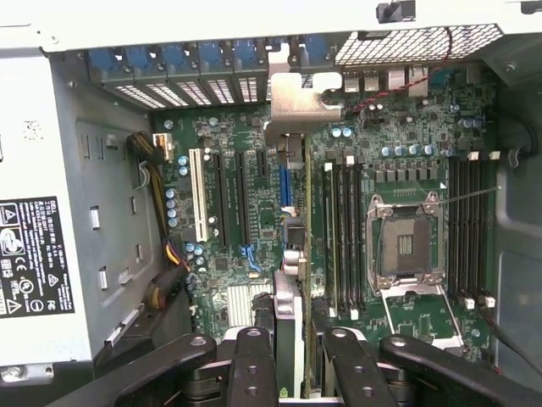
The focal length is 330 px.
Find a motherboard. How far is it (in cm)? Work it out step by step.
Location: (405, 154)
Endpoints: (167, 212), (493, 215)
Size in pixels = sqrt((493 - 167)^2 + (215 - 212)^2) = 326 px
Actual size: about 31.8 cm
Depth = focal length * actual size / size in pixels = 330 * 31.8 / 326 = 32.2 cm
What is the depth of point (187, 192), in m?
0.316
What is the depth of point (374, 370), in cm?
8.5
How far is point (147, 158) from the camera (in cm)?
25.1
